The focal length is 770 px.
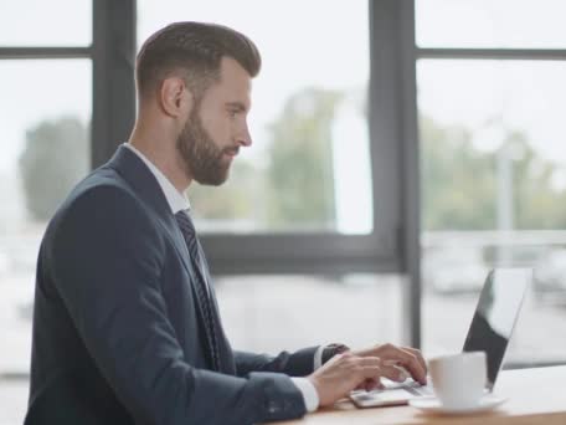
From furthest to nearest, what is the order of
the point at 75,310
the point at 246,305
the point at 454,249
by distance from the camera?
the point at 454,249 > the point at 246,305 > the point at 75,310

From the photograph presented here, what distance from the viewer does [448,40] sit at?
2298 mm

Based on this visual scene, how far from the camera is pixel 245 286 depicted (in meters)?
2.61

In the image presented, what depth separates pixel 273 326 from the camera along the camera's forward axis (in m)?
3.25

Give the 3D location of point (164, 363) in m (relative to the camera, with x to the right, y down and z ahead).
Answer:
(-0.16, 0.20, 1.04)

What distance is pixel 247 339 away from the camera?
3.14m

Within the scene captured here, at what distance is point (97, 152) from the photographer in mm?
2229

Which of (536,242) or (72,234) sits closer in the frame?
(72,234)

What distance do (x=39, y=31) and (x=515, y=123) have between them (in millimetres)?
2776

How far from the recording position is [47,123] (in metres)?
2.50

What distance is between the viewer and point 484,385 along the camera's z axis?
3.36 feet

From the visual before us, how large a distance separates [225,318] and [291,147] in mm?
698

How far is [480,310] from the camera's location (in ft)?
4.29

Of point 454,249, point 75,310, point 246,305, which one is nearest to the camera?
point 75,310

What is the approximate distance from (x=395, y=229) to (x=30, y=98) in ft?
4.06

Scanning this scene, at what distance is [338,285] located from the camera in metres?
2.97

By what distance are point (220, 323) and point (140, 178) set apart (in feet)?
0.95

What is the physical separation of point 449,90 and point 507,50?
462 millimetres

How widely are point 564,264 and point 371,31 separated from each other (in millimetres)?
3025

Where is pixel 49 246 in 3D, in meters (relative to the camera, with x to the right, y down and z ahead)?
(-0.35, 0.05, 1.18)

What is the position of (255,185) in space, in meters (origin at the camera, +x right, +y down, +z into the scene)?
(-0.09, -0.09, 2.53)

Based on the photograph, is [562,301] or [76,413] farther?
[562,301]

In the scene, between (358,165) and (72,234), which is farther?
(358,165)
